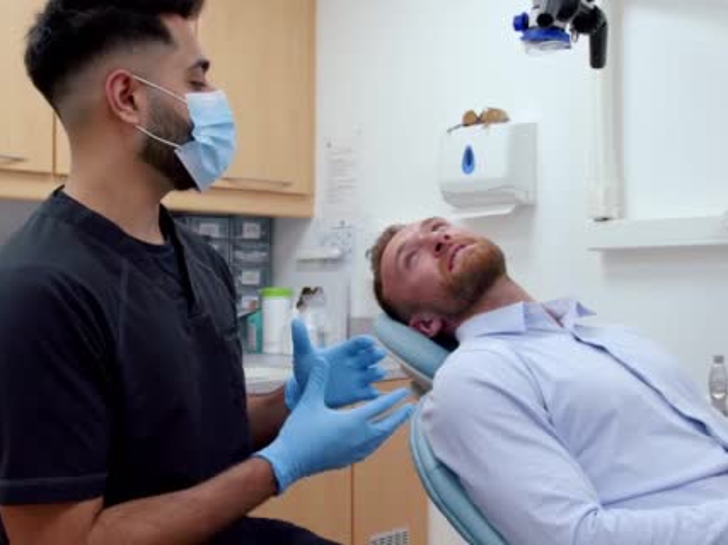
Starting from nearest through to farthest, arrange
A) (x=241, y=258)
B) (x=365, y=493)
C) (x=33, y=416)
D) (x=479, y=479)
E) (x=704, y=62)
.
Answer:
1. (x=33, y=416)
2. (x=479, y=479)
3. (x=704, y=62)
4. (x=365, y=493)
5. (x=241, y=258)

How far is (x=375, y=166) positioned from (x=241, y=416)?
62.5 inches

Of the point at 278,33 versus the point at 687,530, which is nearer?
the point at 687,530

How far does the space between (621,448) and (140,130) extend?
80cm

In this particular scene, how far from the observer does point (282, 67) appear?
2.90 meters

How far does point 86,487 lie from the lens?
1.06 metres

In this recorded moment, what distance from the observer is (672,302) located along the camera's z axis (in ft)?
6.90

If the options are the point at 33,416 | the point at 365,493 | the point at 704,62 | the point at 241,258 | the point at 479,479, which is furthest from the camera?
the point at 241,258

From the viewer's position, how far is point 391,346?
1.57m

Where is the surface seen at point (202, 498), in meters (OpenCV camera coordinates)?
(-0.19, 0.27, 1.13)

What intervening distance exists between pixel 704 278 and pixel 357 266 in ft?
3.69

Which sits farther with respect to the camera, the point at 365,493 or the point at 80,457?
the point at 365,493

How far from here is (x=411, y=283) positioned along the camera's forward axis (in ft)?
5.38

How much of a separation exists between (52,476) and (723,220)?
141 cm

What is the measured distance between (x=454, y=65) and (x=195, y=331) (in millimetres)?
1553

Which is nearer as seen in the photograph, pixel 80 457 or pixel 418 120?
pixel 80 457

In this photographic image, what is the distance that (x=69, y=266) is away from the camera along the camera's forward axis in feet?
3.72

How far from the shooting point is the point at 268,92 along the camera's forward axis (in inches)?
113

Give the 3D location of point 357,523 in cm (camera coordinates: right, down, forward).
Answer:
(-2, 66, 251)

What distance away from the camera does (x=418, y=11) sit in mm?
2719

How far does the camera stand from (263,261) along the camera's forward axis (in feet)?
10.3

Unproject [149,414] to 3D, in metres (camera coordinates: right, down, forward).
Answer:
(-0.26, 0.17, 1.16)

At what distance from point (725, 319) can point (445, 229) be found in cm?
73
